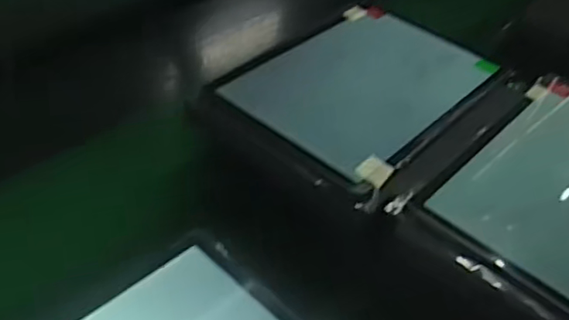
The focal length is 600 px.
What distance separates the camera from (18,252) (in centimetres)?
53.1

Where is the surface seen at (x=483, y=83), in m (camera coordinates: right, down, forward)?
(0.171, -0.066, 0.544)

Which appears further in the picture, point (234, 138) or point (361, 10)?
point (361, 10)

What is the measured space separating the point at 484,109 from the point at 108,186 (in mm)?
338

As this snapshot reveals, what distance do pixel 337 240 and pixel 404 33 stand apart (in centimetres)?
24.8

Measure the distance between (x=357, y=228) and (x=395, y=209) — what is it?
3.0 centimetres

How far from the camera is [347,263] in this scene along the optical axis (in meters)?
0.447

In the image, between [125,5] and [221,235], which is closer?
[221,235]

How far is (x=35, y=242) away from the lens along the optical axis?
21.12 inches

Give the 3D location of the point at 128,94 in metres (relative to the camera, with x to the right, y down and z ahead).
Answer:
(-0.280, -0.117, 1.070)

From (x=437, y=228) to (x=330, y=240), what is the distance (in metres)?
0.079

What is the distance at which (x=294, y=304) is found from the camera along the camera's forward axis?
469 millimetres

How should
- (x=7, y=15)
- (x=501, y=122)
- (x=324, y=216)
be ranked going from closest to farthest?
1. (x=324, y=216)
2. (x=501, y=122)
3. (x=7, y=15)

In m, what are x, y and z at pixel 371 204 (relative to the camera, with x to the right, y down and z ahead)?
(0.061, 0.032, 0.434)

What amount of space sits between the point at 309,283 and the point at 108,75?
0.736 meters

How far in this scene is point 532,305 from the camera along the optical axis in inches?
15.67

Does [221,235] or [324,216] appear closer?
[324,216]

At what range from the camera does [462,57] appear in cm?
57.7

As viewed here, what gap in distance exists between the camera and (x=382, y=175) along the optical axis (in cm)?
44.5

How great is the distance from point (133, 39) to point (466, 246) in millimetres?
794

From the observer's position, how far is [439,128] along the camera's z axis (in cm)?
48.4

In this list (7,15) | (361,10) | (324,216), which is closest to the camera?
(324,216)

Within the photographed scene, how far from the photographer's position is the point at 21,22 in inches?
40.40
